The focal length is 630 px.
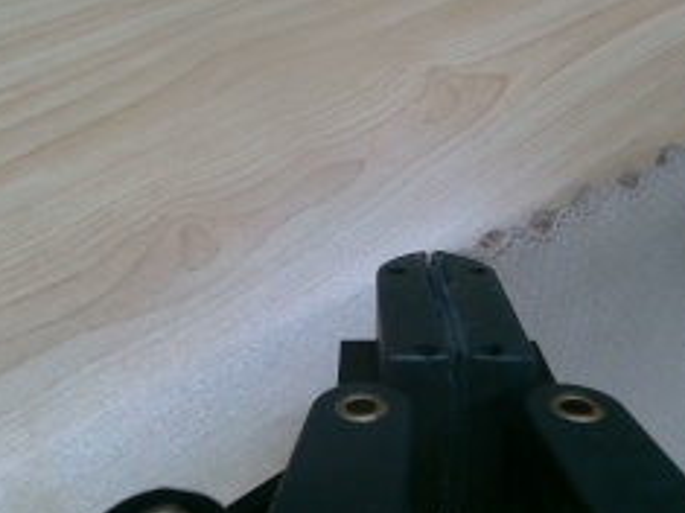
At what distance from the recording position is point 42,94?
0.205 metres

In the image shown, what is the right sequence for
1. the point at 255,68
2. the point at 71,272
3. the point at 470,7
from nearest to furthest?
the point at 71,272, the point at 255,68, the point at 470,7

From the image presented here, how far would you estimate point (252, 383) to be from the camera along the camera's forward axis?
165 millimetres

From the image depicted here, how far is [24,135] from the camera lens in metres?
0.196

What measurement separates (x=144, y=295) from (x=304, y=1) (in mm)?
129

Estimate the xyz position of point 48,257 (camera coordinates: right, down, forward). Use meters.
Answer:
(-0.081, 0.001, 0.177)

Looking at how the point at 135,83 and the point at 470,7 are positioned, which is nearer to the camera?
the point at 135,83

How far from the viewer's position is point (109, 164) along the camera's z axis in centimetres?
19.4

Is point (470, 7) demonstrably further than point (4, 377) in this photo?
Yes

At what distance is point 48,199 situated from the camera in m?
0.186

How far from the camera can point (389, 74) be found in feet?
0.732

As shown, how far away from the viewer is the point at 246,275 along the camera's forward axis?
0.180 metres

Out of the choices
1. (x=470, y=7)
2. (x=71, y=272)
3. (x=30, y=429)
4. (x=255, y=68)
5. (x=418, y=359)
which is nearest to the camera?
(x=418, y=359)

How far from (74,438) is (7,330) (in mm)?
35

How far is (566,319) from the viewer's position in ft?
0.520

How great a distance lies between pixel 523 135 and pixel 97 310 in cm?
14.5

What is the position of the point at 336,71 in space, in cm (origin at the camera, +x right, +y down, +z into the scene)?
(-0.2, -6.4, 22.1)

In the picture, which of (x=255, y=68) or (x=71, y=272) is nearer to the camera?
(x=71, y=272)

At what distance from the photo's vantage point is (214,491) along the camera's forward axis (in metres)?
0.151

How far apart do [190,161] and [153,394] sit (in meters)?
0.074

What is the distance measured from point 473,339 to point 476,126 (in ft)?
0.474

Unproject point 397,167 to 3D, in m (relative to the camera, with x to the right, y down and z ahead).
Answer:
(0.018, -0.028, 0.203)

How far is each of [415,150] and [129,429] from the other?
0.393 feet
